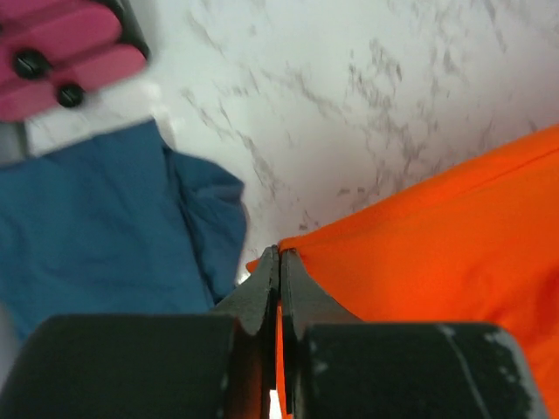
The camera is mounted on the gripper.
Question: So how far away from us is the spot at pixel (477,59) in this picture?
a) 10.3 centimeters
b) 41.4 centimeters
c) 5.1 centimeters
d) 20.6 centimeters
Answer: b) 41.4 centimeters

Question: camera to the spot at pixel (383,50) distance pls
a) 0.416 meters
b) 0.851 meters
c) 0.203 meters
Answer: a) 0.416 meters

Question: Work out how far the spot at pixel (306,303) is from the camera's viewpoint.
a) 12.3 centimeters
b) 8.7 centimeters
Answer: b) 8.7 centimeters

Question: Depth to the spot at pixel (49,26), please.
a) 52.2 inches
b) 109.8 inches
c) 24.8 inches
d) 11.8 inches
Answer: d) 11.8 inches

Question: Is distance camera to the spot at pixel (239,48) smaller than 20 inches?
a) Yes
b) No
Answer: a) Yes

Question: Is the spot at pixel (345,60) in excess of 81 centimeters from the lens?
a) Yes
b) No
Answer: b) No

